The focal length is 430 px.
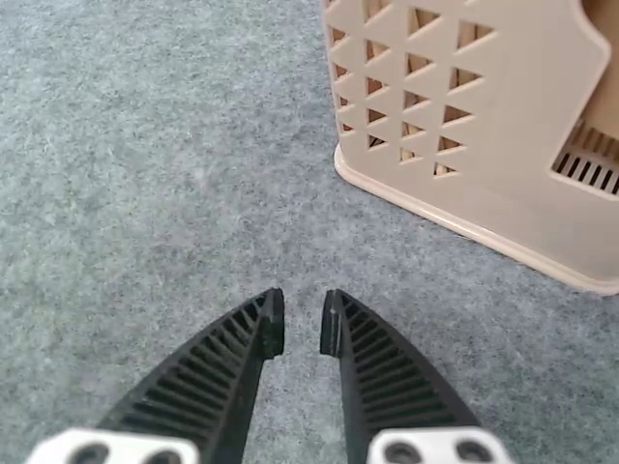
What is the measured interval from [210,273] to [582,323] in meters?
0.159

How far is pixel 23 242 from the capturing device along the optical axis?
0.224 m

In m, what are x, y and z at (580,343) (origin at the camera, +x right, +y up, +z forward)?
(0.101, -0.043, 0.170)

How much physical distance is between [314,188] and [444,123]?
0.082 metres

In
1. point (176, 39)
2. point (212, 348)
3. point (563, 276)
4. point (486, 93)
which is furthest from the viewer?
point (176, 39)

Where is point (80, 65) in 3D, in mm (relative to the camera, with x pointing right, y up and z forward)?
(-160, 112, 292)

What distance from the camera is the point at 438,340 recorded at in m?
0.176

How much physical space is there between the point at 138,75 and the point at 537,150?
244mm

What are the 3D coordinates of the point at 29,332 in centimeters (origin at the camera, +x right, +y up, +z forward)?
(-13.1, -4.5, 19.8)

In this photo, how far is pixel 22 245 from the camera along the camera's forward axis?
0.732ft

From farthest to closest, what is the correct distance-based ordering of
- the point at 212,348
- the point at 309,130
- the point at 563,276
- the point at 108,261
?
the point at 309,130
the point at 108,261
the point at 563,276
the point at 212,348

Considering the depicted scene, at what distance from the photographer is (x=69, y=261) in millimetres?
215

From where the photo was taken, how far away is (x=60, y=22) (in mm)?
321

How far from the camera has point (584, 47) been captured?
0.107 metres

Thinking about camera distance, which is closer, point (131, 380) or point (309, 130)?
point (131, 380)

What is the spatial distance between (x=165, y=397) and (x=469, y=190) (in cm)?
13.6

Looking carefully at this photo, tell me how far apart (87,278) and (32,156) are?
98 millimetres

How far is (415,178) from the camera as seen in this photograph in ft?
0.625

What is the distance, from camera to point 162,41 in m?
0.296

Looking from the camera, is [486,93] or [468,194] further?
[468,194]

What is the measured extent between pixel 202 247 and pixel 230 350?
0.114 metres

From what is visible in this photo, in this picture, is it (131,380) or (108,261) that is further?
(108,261)

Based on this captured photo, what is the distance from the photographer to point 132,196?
231 mm
